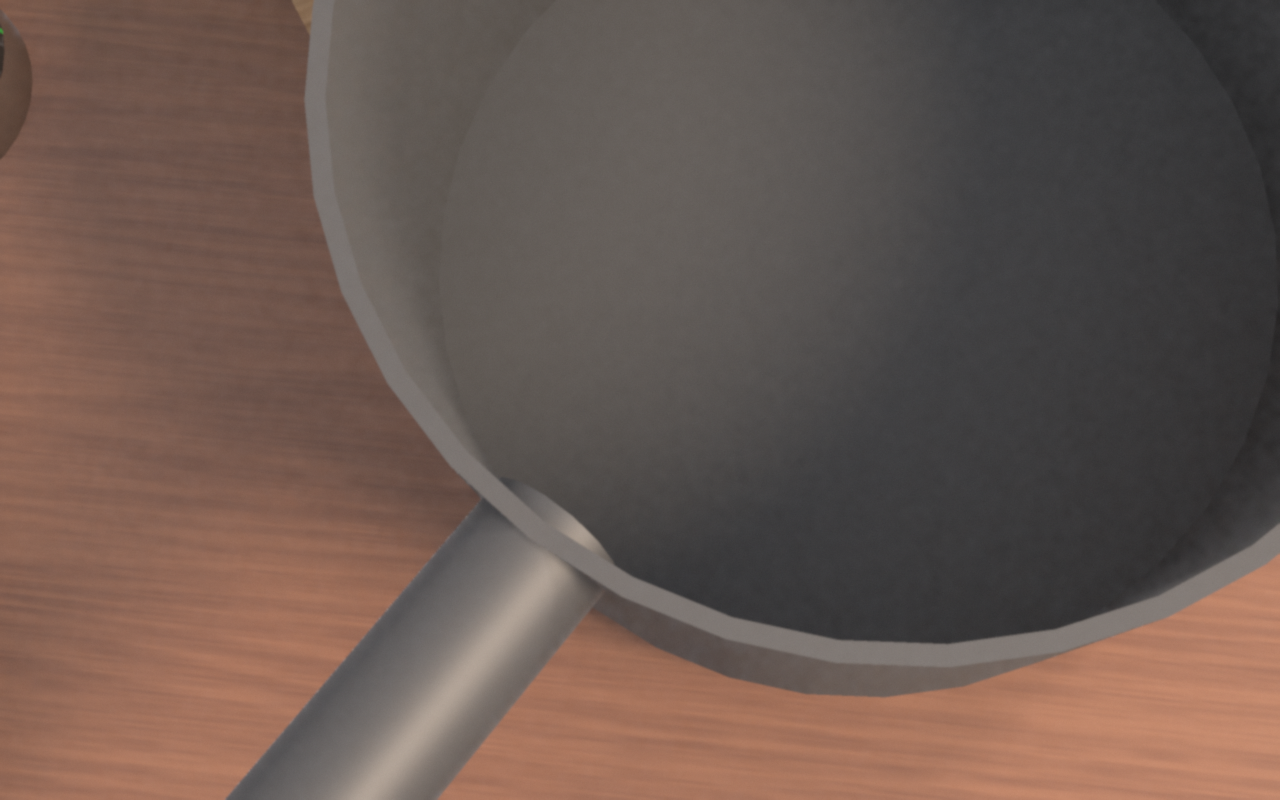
point <971, 630> depth estimate:
0.33 m
point <431, 651> depth estimate:
0.24 m
point <510, 0> depth estimate:
0.34 m
point <933, 514> depth estimate:
0.34 m
point <1225, 502> depth estimate:
0.32 m
point <423, 548> depth estimate:
0.34 m
distance camera to point <1134, 630>:
0.33 m
